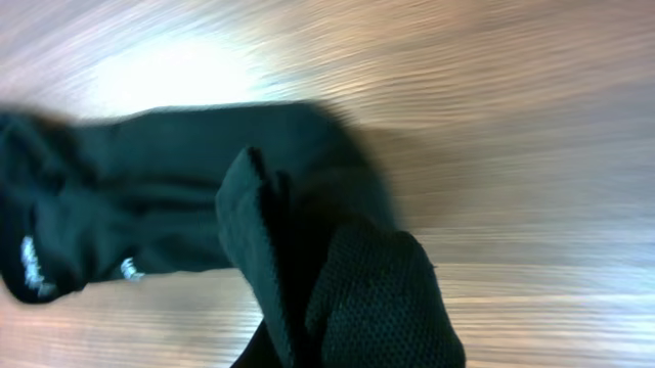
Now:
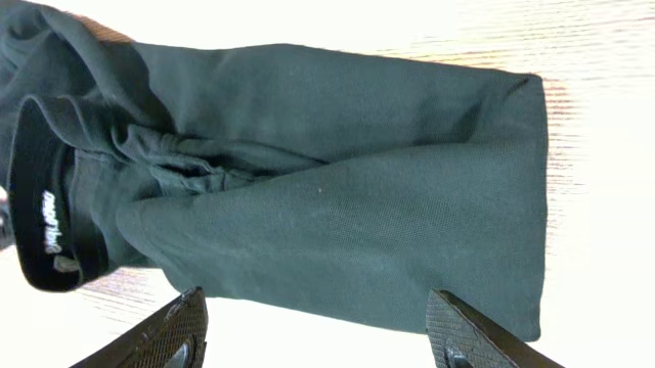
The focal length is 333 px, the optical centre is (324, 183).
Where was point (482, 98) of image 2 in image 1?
[277, 122]
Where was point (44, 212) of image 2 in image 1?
[25, 252]
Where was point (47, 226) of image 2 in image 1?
[29, 263]
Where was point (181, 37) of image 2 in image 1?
[96, 113]
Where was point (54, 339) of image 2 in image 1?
[66, 353]
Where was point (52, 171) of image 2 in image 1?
[24, 225]
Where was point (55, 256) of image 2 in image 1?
[40, 284]
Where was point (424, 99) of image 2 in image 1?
[245, 129]
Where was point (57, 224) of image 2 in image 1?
[37, 260]
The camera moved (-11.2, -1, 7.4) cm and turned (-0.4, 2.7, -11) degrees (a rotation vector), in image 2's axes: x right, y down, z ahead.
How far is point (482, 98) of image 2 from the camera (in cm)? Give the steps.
Match in image 1: (277, 122)
Lens distortion: small
Without the rotation = (277, 122) rotated by (0.4, -2.7, 11) degrees = (274, 110)
Disparity in x = 274 − 482 = -208 px
Pixels from centre = 274 − 324 = -50 px
Depth = (focal length × move right − pixels from centre × move ahead) / disparity = (333 × (-11.2) − (-50) × 7.4) / (-208) = (-3729.6 − (-370)) / (-208) = -3359.6 / (-208) = 16.2 cm
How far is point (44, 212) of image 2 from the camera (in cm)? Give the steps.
Match in image 1: (25, 252)
Lens distortion: small
Without the rotation = (25, 252) rotated by (0.4, -2.7, 11) degrees = (-12, 190)
Disparity in x = -12 − 44 = -56 px
Pixels from centre = -12 − 324 = -336 px
Depth = (focal length × move right − pixels from centre × move ahead) / disparity = (333 × (-11.2) − (-336) × 7.4) / (-56) = (-3729.6 − (-2486.4)) / (-56) = -1243.2 / (-56) = 22.2 cm
